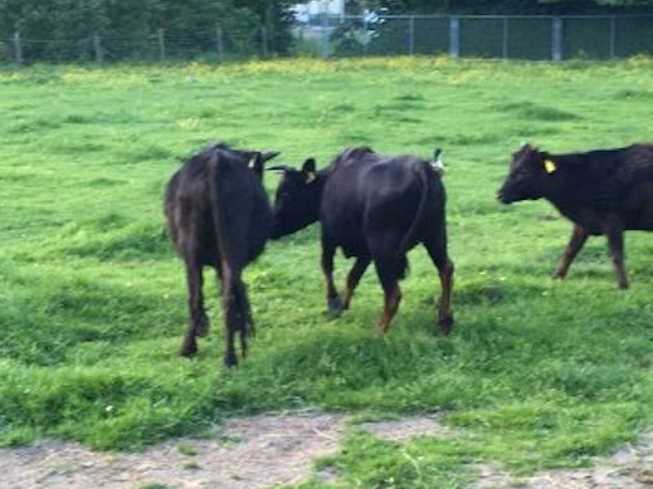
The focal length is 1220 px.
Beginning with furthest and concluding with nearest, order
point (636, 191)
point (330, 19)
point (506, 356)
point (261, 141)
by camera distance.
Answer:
point (330, 19)
point (261, 141)
point (636, 191)
point (506, 356)

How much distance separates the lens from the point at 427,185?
24.6 ft

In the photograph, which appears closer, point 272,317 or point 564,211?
point 272,317

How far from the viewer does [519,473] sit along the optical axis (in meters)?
5.57

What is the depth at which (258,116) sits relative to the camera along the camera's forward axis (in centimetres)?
2048

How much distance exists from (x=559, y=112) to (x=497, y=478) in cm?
1511

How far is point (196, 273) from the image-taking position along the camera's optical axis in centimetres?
721

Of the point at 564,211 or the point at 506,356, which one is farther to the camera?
the point at 564,211

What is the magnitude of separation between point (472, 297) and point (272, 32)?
37463 mm

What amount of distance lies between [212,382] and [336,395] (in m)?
0.68

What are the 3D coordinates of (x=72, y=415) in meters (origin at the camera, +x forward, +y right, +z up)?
(6.20, -1.29, -0.87)

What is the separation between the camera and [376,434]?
610 cm

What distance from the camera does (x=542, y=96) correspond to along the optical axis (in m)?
24.7

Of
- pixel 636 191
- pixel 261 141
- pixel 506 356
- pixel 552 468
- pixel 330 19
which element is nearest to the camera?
pixel 552 468

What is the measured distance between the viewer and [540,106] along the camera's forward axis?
67.5ft

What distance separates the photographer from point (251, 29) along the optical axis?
145 feet

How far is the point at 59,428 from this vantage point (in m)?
6.08

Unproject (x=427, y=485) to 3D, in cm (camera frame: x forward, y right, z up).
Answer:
(539, 45, -107)

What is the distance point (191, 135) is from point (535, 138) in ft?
16.5

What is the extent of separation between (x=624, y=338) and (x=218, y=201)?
108 inches

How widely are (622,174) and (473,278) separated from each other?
1.53 metres

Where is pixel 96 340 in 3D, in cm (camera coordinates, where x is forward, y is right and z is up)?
(783, -148, -61)
